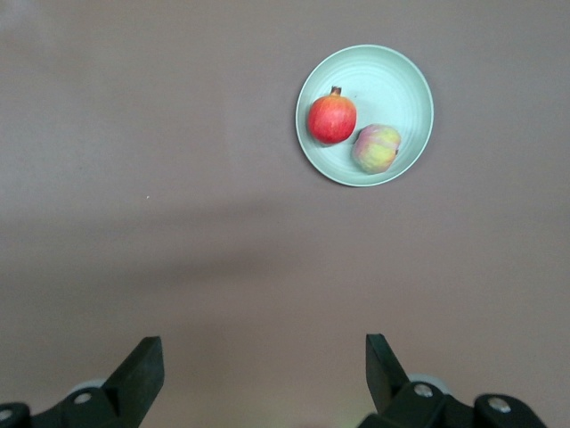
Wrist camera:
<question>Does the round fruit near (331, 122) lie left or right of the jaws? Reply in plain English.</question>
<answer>Horizontally, the round fruit near (331, 122) is offset from the gripper to the right.</answer>
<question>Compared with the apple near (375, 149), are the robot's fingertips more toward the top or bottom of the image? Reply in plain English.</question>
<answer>The robot's fingertips are closer to the bottom edge than the apple near (375, 149).</answer>
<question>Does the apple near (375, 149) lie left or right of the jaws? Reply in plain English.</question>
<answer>Horizontally, the apple near (375, 149) is offset from the gripper to the right.</answer>
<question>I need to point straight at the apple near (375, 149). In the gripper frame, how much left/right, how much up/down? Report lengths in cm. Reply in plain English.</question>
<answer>To line the gripper up with the apple near (375, 149) in its own frame, it should move 15.0 centimetres right and 11.8 centimetres up.</answer>
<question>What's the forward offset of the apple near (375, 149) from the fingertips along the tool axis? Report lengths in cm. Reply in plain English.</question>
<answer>To be level with the apple near (375, 149), the gripper must still advance 38.0 centimetres.</answer>
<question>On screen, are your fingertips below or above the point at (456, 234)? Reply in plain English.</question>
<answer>The fingertips appear below the point at (456, 234) in the shot.</answer>
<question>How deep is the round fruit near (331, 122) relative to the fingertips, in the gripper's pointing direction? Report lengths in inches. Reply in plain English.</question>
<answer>Projected onto the approach axis, the distance from the fingertips to the round fruit near (331, 122) comes to 14.8 inches.</answer>
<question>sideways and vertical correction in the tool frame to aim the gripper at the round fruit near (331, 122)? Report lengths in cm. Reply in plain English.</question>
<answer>The sideways and vertical offset from the gripper's axis to the round fruit near (331, 122) is 8.2 centimetres right and 15.7 centimetres up.</answer>
